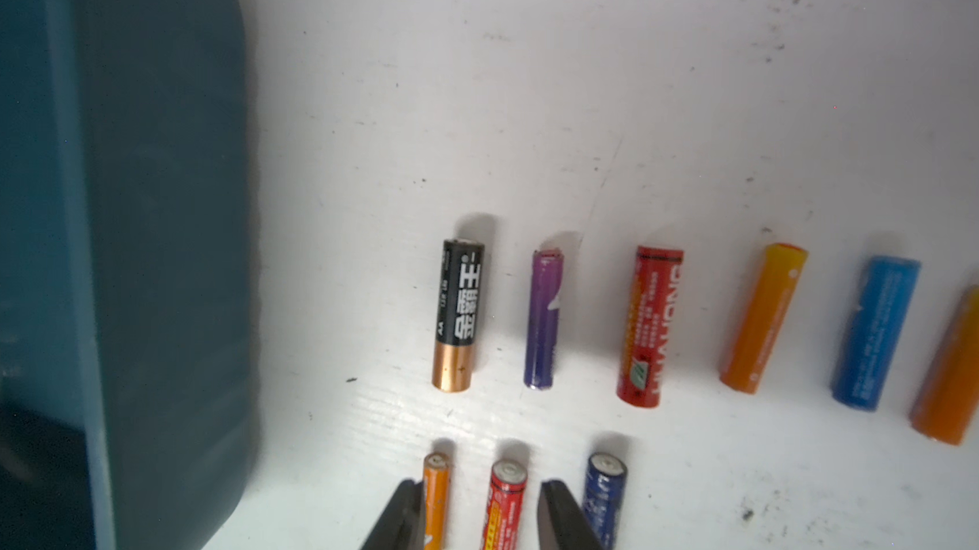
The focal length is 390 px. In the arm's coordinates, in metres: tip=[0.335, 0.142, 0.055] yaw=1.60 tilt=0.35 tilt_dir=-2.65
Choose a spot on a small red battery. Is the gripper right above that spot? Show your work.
Small red battery: pixel (657, 275)
Spot straight below the gripper: (494, 410)
Offset right in the image ≈ 0.048 m
Offset up in the image ≈ 0.050 m
Image right, in the arm's axes = (cos(yaw), sin(yaw)) = (cos(1.60), sin(1.60)) = (-0.029, 1.000)
Image up, in the arm's axes = (-sin(yaw), cos(yaw)) = (-1.000, -0.029)
Move = offset right * image right + offset up * image up = 0.048 * (-0.029, 1.000) + 0.050 * (-1.000, -0.029) = (-0.051, 0.047) m
New position = tip + move = (0.335, 0.142) + (-0.051, 0.047) = (0.284, 0.189) m
Length of the move = sqrt((-0.051)^2 + 0.047^2) = 0.069 m
Lined up (within 0.02 m)? 0.069 >= 0.02, so no
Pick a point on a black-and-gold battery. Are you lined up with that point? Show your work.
Black-and-gold battery: pixel (461, 265)
Spot straight below the gripper: (494, 410)
Offset right in the image ≈ -0.010 m
Offset up in the image ≈ 0.051 m
Image right, in the arm's axes = (cos(yaw), sin(yaw)) = (cos(1.60), sin(1.60)) = (-0.029, 1.000)
Image up, in the arm's axes = (-sin(yaw), cos(yaw)) = (-1.000, -0.029)
Move = offset right * image right + offset up * image up = -0.010 * (-0.029, 1.000) + 0.051 * (-1.000, -0.029) = (-0.051, -0.011) m
New position = tip + move = (0.335, 0.142) + (-0.051, -0.011) = (0.284, 0.131) m
Length of the move = sqrt((-0.051)^2 + (-0.011)^2) = 0.052 m
Lined up (within 0.02 m)? 0.052 >= 0.02, so no
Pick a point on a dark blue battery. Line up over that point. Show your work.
Dark blue battery: pixel (891, 272)
Spot straight below the gripper: (494, 410)
Offset right in the image ≈ 0.112 m
Offset up in the image ≈ 0.051 m
Image right, in the arm's axes = (cos(yaw), sin(yaw)) = (cos(1.60), sin(1.60)) = (-0.029, 1.000)
Image up, in the arm's axes = (-sin(yaw), cos(yaw)) = (-1.000, -0.029)
Move = offset right * image right + offset up * image up = 0.112 * (-0.029, 1.000) + 0.051 * (-1.000, -0.029) = (-0.054, 0.111) m
New position = tip + move = (0.335, 0.142) + (-0.054, 0.111) = (0.281, 0.253) m
Length of the move = sqrt((-0.054)^2 + 0.111^2) = 0.123 m
Lined up before moving (within 0.02 m)? 0.123 >= 0.02, so no
